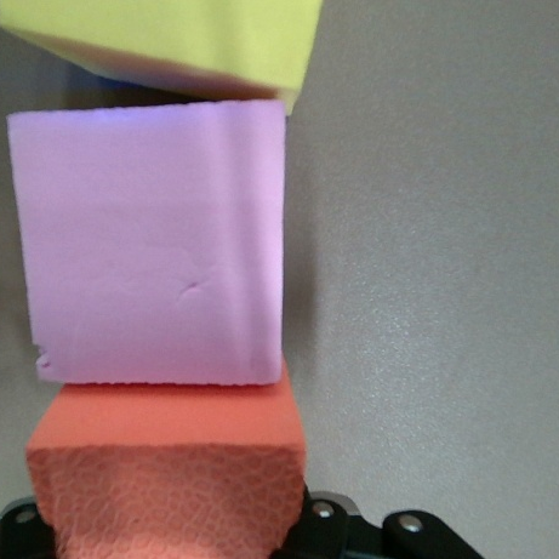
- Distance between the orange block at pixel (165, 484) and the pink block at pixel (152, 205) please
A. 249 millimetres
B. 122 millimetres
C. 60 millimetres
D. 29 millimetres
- C
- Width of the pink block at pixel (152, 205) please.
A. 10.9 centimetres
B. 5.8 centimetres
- B
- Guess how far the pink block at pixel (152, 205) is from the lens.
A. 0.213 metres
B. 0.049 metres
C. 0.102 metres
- C
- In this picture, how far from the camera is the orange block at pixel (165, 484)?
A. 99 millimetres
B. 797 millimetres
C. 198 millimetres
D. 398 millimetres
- A
